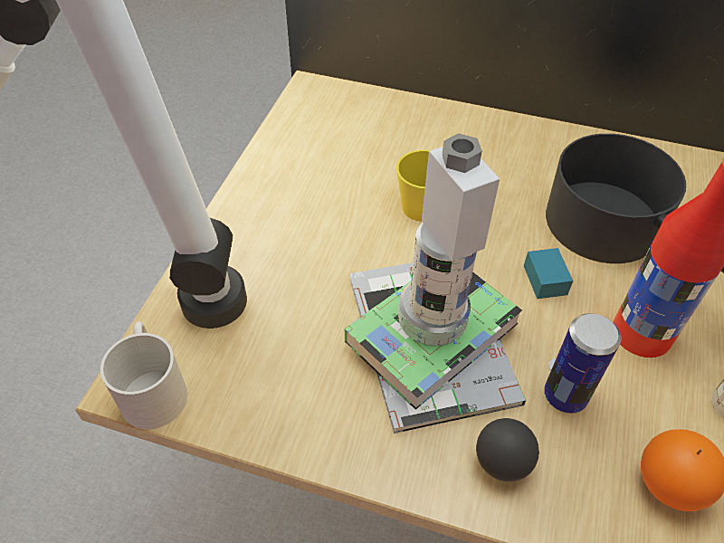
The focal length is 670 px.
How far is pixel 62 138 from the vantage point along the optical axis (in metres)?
2.228

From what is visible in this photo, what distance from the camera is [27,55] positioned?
2.532 meters

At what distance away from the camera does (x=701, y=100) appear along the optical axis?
3.419ft

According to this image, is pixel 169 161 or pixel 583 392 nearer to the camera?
pixel 169 161

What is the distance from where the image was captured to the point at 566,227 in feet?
3.078

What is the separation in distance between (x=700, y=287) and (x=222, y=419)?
1.824ft

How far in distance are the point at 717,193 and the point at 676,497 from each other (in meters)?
0.307

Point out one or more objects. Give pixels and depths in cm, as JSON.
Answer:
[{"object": "pot", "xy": [616, 188], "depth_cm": 103.3}, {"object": "mug", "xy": [140, 372], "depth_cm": 81.3}, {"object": "can", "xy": [581, 362], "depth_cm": 71.1}]

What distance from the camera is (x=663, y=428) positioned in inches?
30.78

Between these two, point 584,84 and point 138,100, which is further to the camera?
point 584,84

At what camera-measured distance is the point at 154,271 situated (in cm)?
186.6

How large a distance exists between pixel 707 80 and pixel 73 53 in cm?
227.9

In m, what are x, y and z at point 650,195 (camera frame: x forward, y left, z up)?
(0.999, -0.427, 0.113)

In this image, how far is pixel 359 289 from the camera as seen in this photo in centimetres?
89.4

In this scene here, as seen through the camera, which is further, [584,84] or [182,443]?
[584,84]

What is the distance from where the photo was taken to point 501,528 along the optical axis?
70.8 centimetres

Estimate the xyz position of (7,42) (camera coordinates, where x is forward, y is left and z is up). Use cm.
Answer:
(65.9, 34.6, 22.3)

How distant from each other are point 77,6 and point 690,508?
2.418 ft
